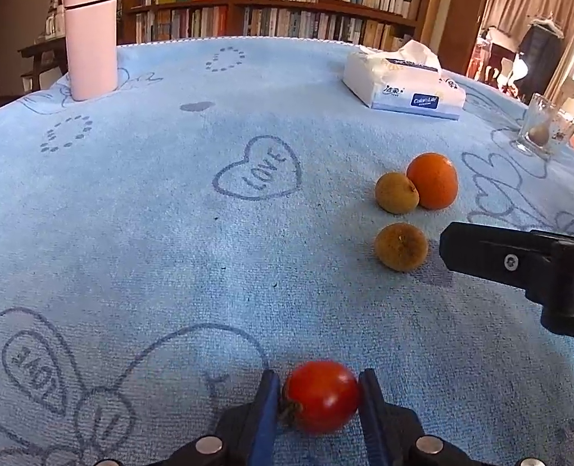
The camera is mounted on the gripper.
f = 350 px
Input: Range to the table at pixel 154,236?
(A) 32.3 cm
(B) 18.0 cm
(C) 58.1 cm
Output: (B) 18.0 cm
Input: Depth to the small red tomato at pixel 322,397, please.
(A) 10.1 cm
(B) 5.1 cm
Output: (A) 10.1 cm
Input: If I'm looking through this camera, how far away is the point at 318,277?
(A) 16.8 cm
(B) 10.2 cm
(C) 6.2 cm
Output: (A) 16.8 cm
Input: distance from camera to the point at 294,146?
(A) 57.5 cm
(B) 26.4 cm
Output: (B) 26.4 cm
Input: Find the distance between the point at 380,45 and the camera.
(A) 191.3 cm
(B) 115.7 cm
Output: (B) 115.7 cm
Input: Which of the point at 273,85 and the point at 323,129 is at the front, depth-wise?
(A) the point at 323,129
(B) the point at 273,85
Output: (A) the point at 323,129
